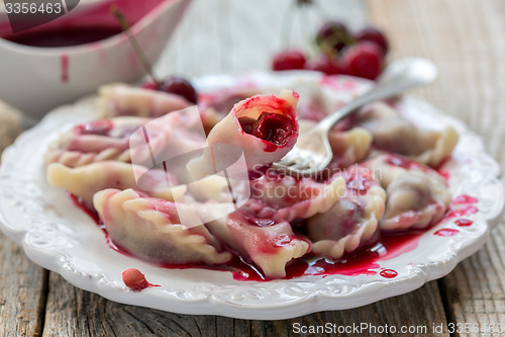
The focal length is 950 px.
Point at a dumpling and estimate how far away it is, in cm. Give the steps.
Location: (112, 179)
Edges: (47, 176), (184, 186)
Apparent size = √((184 - 47)² + (186 - 176)²) = 137 px
Physical size ≈ 6.7 cm
Distance = focal length · physical size / apparent size = 950 · 6.7 / 137 = 46.5 cm
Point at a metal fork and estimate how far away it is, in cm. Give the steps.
Location: (318, 135)
Edges: (278, 169), (427, 60)
Apparent size = √((427 - 278)² + (169 - 60)²) = 185 px
Physical size ≈ 9.9 cm
Distance = focal length · physical size / apparent size = 950 · 9.9 / 185 = 50.8 cm
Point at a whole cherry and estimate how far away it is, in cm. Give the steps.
Location: (364, 60)
Edges: (342, 57), (382, 63)
Apparent size = √((382 - 342)² + (63 - 57)²) = 40 px
Physical size ≈ 2.6 cm
Distance = focal length · physical size / apparent size = 950 · 2.6 / 40 = 61.8 cm
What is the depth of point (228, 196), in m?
0.448
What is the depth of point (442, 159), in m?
0.502
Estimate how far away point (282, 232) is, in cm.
42.7
